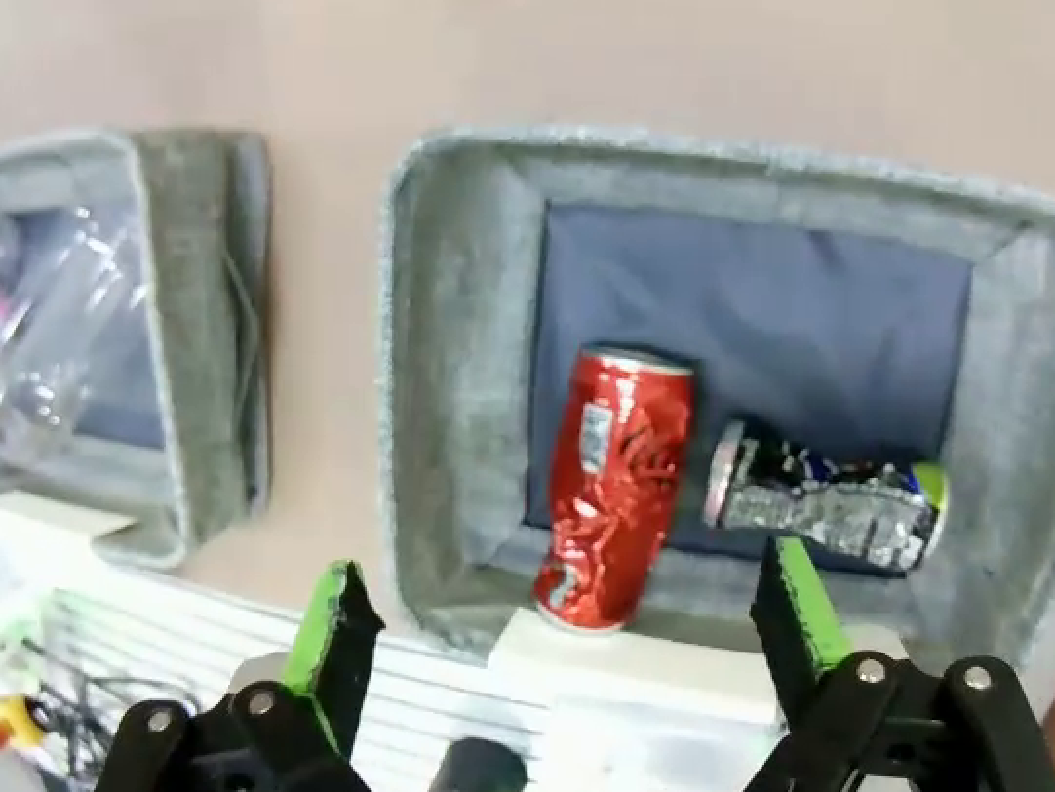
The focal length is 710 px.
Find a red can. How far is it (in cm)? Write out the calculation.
Pixel: (603, 486)
Edges: (583, 629), (639, 358)
Size in pixels = √((639 - 583)² + (629 - 358)²) = 277 px
Physical size ≈ 12.4 cm
Depth = focal length · physical size / size in pixels = 710 · 12.4 / 277 = 31.8 cm
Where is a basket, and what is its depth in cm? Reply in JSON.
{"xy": [445, 350], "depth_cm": 31.5}
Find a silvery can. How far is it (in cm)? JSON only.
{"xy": [825, 498], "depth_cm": 28.3}
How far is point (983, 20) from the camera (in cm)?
26.3
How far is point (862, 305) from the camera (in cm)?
30.3
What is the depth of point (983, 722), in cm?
7.8
